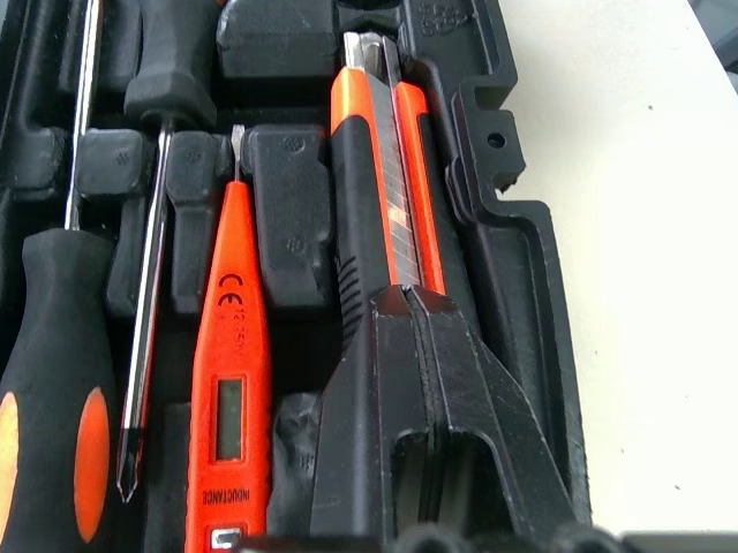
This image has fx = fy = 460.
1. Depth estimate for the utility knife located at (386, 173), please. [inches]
4.7 in
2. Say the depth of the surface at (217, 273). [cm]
10.8 cm
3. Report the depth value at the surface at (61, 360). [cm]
9.9 cm
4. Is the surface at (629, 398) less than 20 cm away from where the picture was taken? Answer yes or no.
yes
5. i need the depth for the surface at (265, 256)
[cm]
11.0 cm
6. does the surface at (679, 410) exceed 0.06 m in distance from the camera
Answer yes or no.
yes
